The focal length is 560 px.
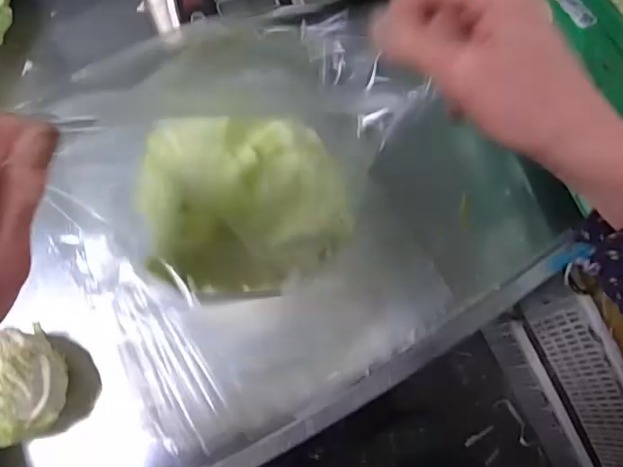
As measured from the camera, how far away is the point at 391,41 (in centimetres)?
24.6

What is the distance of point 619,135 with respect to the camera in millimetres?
220

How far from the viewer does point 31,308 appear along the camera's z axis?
55.8 cm

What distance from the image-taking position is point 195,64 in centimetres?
63.1

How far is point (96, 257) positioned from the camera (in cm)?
55.4

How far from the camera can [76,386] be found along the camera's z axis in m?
0.516

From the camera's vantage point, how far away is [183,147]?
314 mm

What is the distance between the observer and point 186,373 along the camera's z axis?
1.735 feet

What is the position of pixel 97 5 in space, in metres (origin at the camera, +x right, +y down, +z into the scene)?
(-0.286, -0.316, 0.669)

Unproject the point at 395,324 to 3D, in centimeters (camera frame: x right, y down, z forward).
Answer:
(8.6, 9.2, 55.6)

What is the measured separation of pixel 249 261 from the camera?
34.0 centimetres
